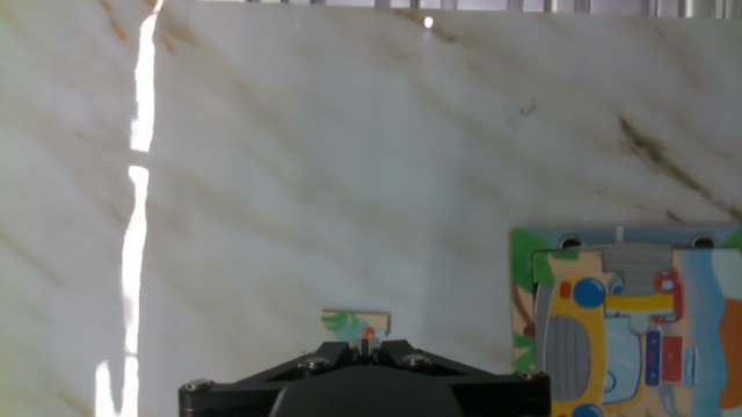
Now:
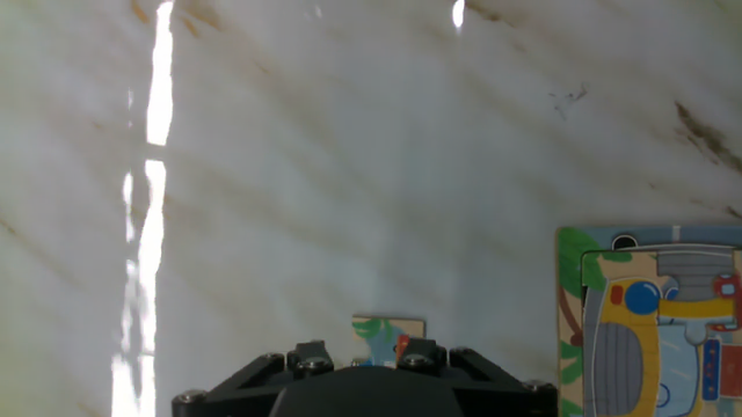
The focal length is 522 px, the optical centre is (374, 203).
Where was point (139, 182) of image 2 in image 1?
[123, 187]
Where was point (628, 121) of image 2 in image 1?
[575, 130]
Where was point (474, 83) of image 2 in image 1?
[435, 96]
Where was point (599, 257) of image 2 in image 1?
[549, 256]
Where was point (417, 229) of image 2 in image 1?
[383, 231]
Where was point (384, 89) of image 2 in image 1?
[351, 102]
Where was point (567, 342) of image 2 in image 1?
[520, 333]
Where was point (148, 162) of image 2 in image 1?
[132, 168]
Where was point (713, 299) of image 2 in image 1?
[654, 294]
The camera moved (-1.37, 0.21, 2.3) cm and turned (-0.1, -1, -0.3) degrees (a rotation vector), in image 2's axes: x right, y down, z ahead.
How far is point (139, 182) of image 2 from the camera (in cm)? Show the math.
Match in image 1: (123, 187)
Lens distortion: small
Corrected for the turn = (123, 187) rotated by (0.1, 1, 0.3) degrees = (134, 185)
Disparity in x = 134 - 139 = -5 px, too small to triangulate
Estimated depth: about 30.6 cm
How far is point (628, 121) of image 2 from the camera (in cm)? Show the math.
Match in image 1: (575, 130)
Lens distortion: small
Corrected for the turn = (575, 130) rotated by (0.1, 1, 0.3) degrees = (586, 130)
Disparity in x = 586 - 628 = -42 px
Pixels from centre = 586 - 374 = 212 px
Depth = (focal length * move right - pixels from centre * move ahead) / disparity = (522 * (-1.37) - 212 * 2.3) / (-42) = (-715.14 - 487.6) / (-42) = -1202.74 / (-42) = 28.6 cm
